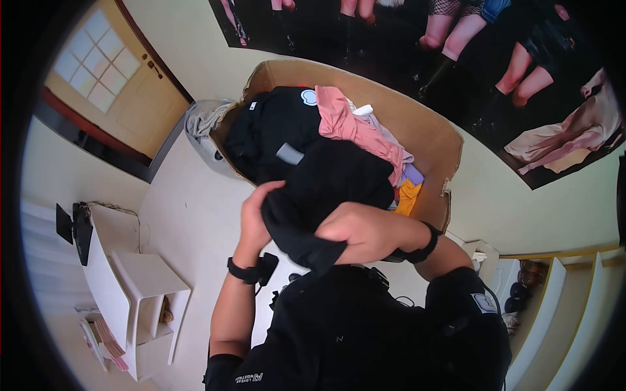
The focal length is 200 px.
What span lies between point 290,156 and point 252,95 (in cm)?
37.4

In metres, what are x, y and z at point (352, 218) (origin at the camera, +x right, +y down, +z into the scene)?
(0.027, 0.018, 0.212)

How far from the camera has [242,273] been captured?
1.053ft

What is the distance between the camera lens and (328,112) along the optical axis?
1.985ft

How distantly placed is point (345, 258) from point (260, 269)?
233 mm

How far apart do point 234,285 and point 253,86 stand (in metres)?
0.709

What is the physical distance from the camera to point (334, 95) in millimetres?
650

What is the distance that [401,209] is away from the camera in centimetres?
84.1

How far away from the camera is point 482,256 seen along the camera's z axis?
47.59 inches

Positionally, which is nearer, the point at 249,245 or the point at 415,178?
the point at 249,245

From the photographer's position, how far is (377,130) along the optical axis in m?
0.667

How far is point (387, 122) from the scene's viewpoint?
73.8 cm

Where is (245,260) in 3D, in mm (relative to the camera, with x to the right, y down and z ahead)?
(-142, 103, 322)

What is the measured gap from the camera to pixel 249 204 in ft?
1.065

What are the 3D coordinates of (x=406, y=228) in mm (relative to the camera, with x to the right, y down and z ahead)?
(99, 34, 235)

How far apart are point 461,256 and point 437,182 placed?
58.7 centimetres

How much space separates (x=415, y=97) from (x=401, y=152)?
0.228 meters

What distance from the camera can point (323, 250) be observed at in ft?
0.673

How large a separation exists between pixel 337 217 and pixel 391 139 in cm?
63.4
